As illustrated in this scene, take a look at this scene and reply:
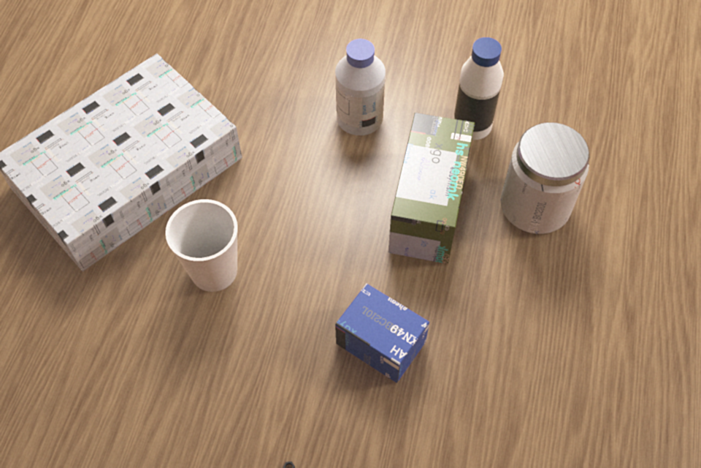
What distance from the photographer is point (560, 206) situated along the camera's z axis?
2.821 ft

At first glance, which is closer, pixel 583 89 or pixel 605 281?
pixel 605 281

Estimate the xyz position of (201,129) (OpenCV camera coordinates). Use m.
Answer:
(-0.161, -0.113, 0.911)

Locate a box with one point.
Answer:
(381, 332)

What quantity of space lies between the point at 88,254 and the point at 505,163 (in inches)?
18.38

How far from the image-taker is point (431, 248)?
0.872m

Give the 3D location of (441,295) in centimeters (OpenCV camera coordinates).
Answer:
(9.4, 6.3, 87.3)

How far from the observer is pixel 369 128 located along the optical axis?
971mm

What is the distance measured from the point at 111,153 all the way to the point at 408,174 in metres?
0.316

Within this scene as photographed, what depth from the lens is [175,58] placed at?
1040 millimetres

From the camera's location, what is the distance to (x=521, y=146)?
84.0 cm

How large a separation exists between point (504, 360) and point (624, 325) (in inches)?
5.18

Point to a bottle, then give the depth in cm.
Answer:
(480, 86), 89.7 cm

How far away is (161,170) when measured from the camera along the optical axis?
0.884 meters

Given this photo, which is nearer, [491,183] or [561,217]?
[561,217]

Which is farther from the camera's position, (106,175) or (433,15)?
(433,15)

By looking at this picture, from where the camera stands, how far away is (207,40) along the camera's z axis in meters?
1.055

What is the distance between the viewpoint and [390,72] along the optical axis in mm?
1027

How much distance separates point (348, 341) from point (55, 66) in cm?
52.4
